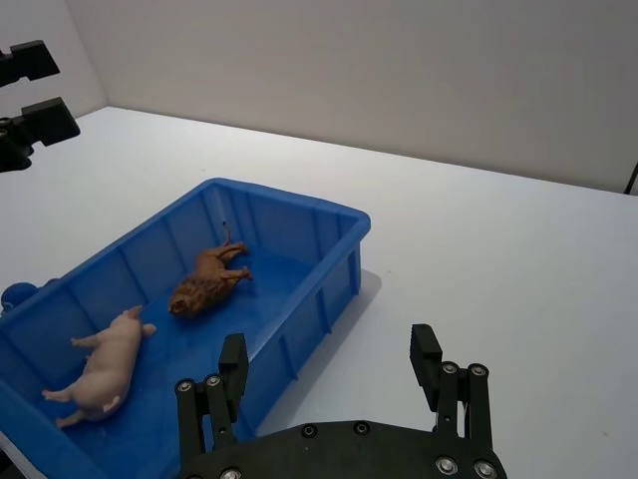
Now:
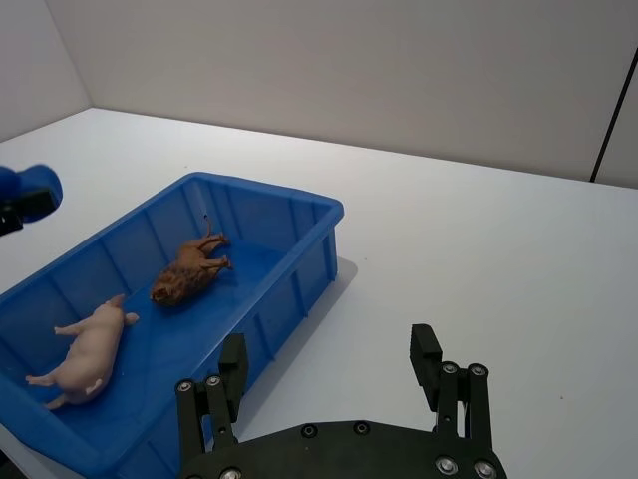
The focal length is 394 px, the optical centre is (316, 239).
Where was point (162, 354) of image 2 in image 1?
[181, 369]
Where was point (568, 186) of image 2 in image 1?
[602, 197]
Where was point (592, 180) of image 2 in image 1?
[627, 192]
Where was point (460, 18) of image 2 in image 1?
[491, 21]
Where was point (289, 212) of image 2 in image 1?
[312, 222]
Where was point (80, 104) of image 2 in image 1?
[96, 102]
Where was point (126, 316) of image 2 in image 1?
[143, 328]
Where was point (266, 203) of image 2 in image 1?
[289, 212]
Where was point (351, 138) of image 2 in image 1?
[372, 143]
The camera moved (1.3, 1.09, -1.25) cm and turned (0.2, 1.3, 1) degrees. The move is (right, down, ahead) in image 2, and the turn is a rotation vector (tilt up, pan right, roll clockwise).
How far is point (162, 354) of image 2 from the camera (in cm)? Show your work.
Same point in image 1: (181, 369)
Lens distortion: small
With the camera's turn undone = (181, 369) rotated by (-0.2, -1.3, -1) degrees = (173, 374)
Shift in y = 374 - 354 = 20 px
Pixels from centre = 374 - 239 = 135 px
Depth = (focal length · move down - pixels from centre · move ahead) / shift = (394 · 1.09 - 135 · (-1.25)) / 20 = (429.46 - (-168.75)) / 20 = 598.21 / 20 = 29.9 cm
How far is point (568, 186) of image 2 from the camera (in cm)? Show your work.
Same point in image 1: (602, 197)
Lens distortion: small
With the camera's turn undone = (602, 197) rotated by (-0.2, -1.3, -1) degrees = (588, 194)
Shift in x = 588 - 568 = 20 px
Pixels from centre = 588 - 316 = 272 px
Depth = (focal length · move right - pixels from centre · move ahead) / shift = (394 · 1.3 - 272 · (-1.25)) / 20 = (512.2 - (-340)) / 20 = 852.2 / 20 = 42.6 cm
